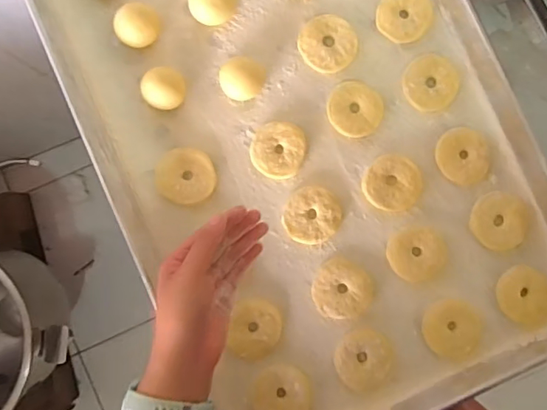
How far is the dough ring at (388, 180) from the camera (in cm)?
53.9
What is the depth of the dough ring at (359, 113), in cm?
53.9
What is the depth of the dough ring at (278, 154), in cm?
53.5
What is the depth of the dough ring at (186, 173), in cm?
52.7
